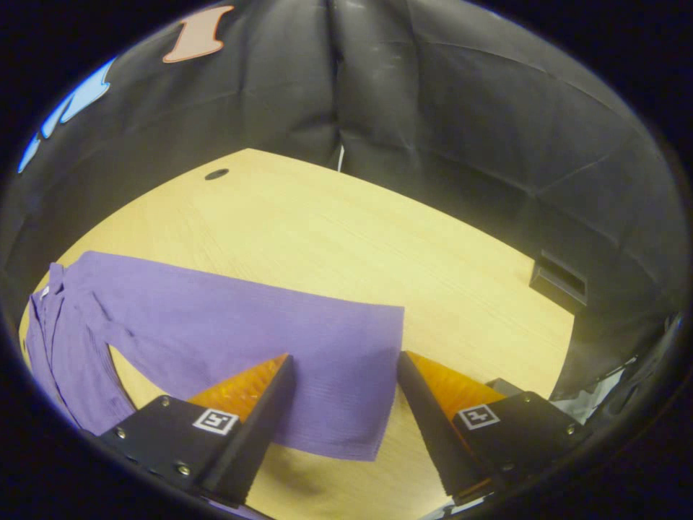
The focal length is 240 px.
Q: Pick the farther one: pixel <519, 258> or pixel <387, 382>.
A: Out of pixel <519, 258> and pixel <387, 382>, the one further from the camera is pixel <519, 258>.
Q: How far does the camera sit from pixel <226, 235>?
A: The range from the camera to pixel <226, 235> is 0.241 m.
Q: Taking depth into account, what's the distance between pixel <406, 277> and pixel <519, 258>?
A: As the crow flies, pixel <406, 277> to pixel <519, 258> is 0.151 m.
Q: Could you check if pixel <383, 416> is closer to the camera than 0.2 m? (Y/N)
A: Y
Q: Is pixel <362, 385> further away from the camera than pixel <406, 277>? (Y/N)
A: N
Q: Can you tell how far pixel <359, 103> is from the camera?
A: Pixel <359, 103> lies at roughly 0.441 m from the camera.
